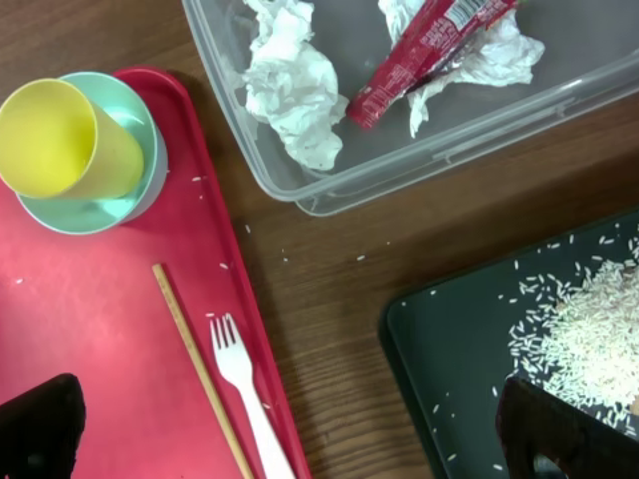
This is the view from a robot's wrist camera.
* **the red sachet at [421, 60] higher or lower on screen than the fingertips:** higher
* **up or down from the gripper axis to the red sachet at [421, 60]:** up
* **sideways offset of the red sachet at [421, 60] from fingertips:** right by 9 centimetres
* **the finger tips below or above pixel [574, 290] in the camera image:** below
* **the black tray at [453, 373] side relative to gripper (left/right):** right
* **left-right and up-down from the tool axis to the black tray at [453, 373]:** right by 12 centimetres and down by 15 centimetres
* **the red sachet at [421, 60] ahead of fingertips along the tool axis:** 24 centimetres
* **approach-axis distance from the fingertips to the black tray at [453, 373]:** 17 centimetres
